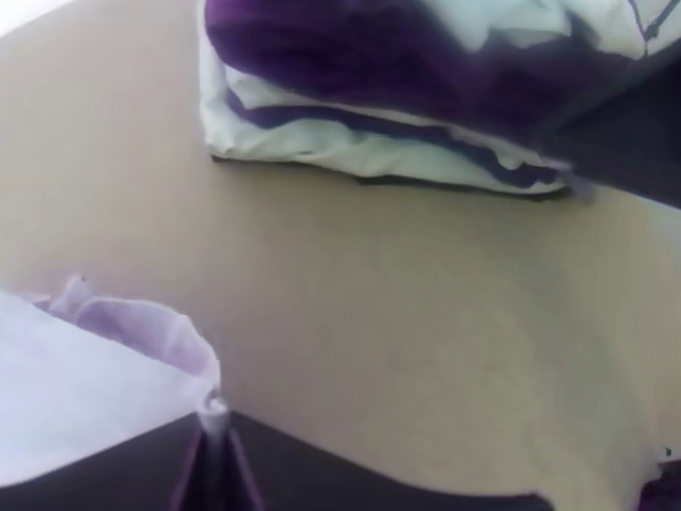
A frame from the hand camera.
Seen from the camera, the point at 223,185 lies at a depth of 0.30 meters.
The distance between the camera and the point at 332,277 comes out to 0.30 meters.
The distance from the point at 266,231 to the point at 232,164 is 0.05 meters.
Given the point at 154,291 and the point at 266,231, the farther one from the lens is the point at 266,231.
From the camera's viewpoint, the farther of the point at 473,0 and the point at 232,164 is the point at 232,164.
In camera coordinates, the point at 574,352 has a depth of 0.34 meters.
